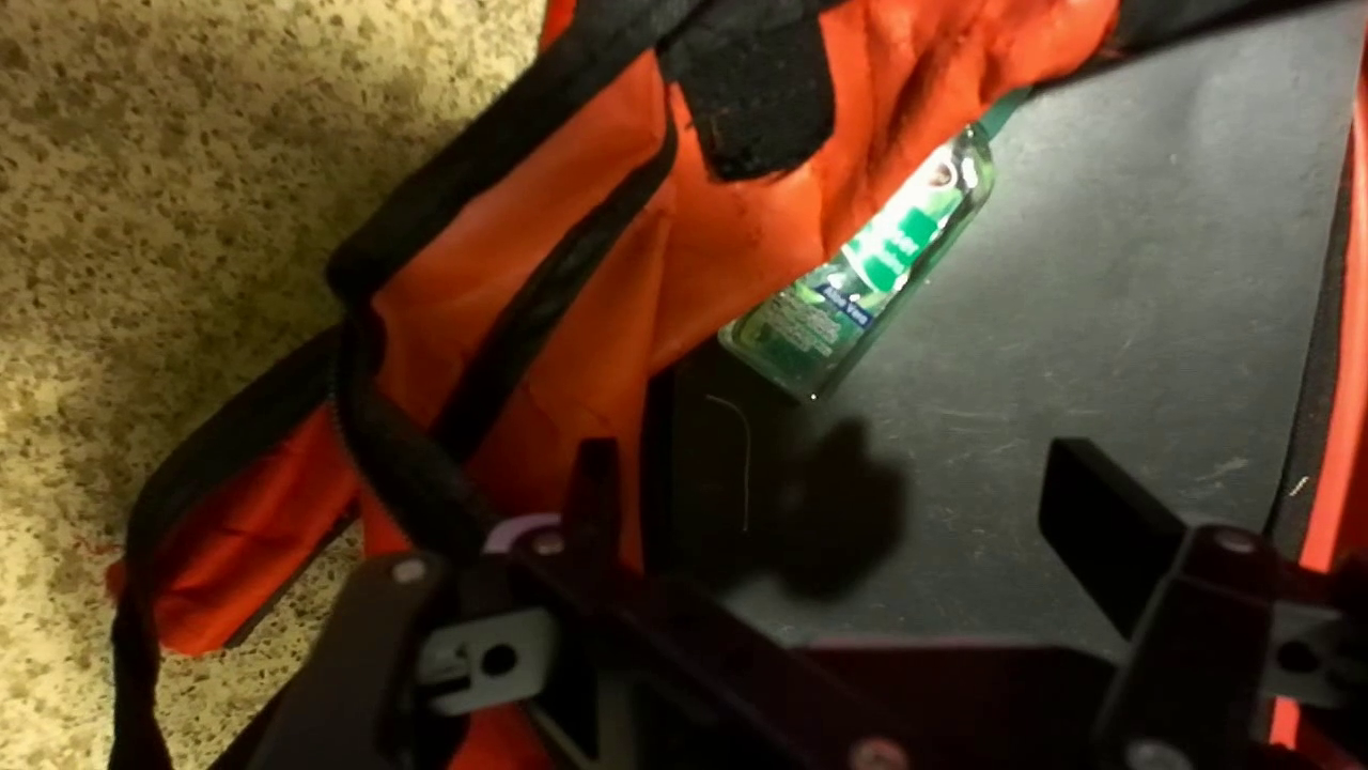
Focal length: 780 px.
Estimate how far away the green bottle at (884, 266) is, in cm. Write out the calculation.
True span ≈ 8.5 cm
Opposite edges: (758, 372), (993, 175)
Span in the image = √((993 - 758)² + (372 - 175)²) = 307 px
Distance = focal length × true span / span in the image = 780 × 8.5 / 307 = 21.6 cm
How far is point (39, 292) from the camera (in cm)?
22.7
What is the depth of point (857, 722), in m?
0.073
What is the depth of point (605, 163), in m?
0.171
